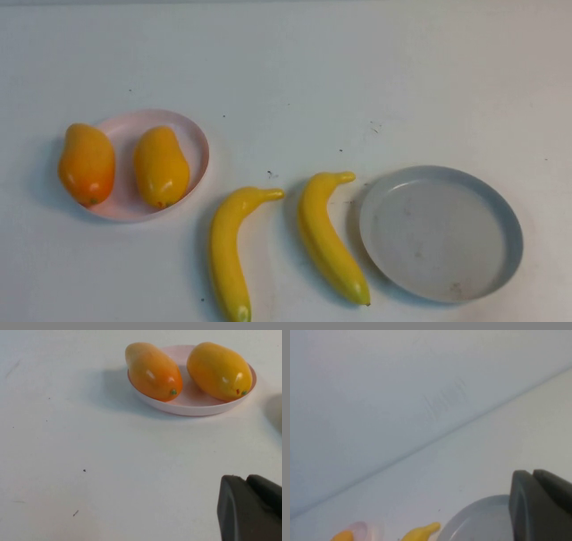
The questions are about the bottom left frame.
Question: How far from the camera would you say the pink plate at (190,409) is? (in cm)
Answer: 33.3 cm

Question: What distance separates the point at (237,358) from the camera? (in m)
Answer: 0.349 m

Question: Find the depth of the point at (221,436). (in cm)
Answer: 31.9 cm

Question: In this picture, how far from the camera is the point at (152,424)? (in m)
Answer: 0.339 m

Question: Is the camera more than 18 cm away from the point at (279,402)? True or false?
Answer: true

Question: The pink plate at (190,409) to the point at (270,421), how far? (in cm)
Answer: 10.4 cm

